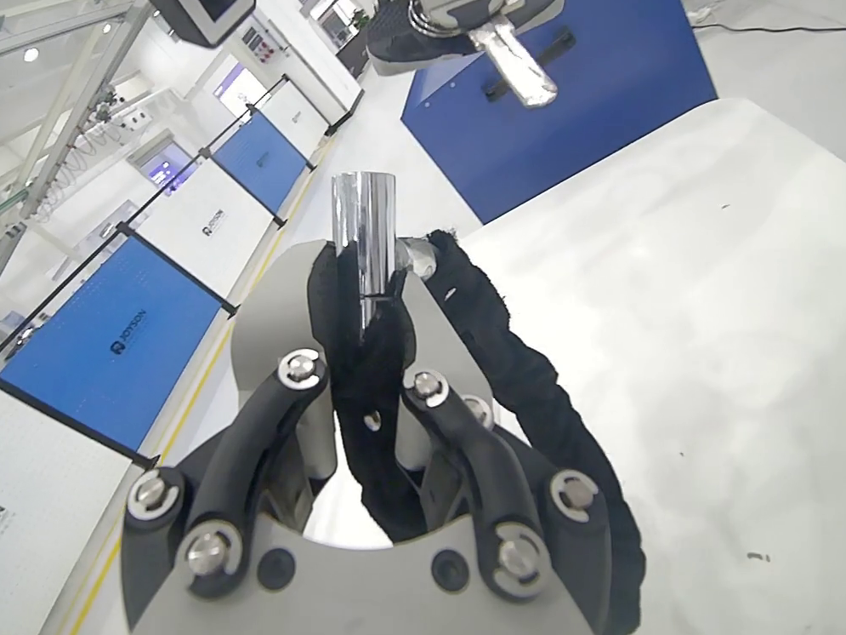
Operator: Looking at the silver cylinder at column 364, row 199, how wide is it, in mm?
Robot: 17 mm
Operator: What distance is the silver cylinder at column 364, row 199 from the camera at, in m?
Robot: 0.122 m
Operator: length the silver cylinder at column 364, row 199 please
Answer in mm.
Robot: 47 mm
